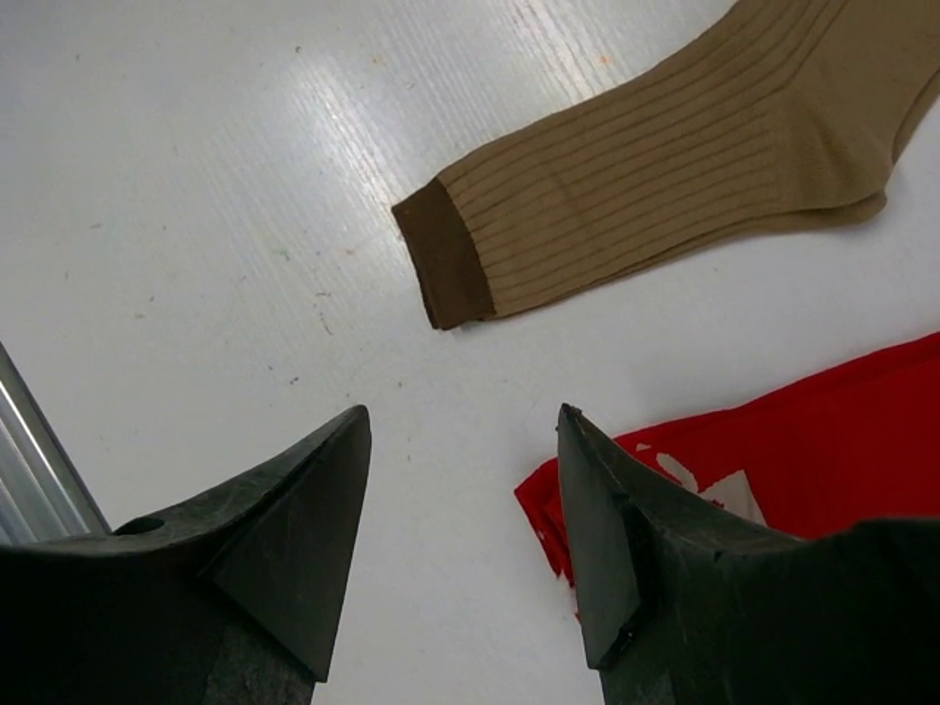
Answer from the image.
how far from the tan sock at 768,128 are the gripper tips right now
(Unit: centimetres) -> 17.9
